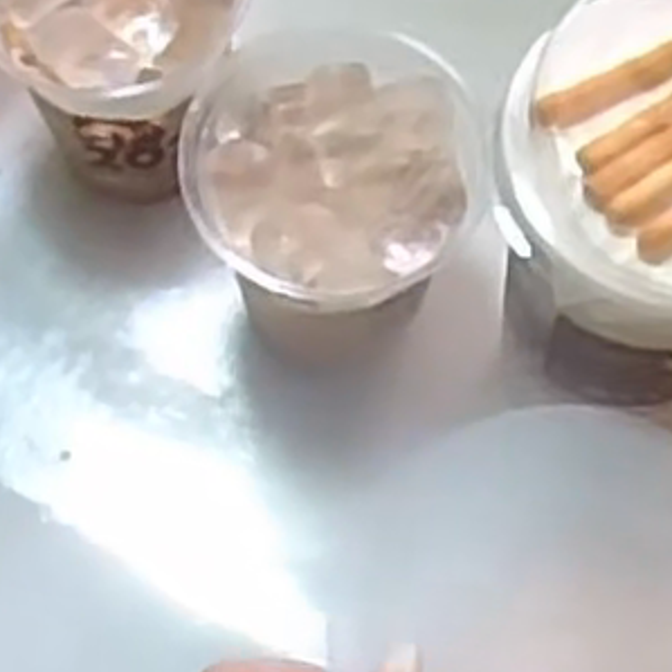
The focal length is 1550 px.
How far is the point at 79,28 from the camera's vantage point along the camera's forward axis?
0.48 metres

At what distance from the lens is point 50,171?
555mm

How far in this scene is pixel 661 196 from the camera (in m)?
0.38

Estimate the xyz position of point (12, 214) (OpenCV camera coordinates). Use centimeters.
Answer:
(-11.7, -4.4, 55.0)

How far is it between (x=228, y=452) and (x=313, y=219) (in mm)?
104

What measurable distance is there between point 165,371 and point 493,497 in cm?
15.8

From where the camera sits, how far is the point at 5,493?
1.711 feet

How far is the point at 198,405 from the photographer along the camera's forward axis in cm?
52.9

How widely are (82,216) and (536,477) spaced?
21.2cm

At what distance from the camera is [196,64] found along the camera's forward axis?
0.48 metres

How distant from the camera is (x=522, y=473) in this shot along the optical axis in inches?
16.40

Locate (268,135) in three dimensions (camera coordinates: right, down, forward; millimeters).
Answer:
(-21, -61, 471)

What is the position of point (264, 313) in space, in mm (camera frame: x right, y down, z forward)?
(-25, -8, 530)

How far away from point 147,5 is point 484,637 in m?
0.22

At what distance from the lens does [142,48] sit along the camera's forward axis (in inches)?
19.16

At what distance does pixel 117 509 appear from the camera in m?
0.52
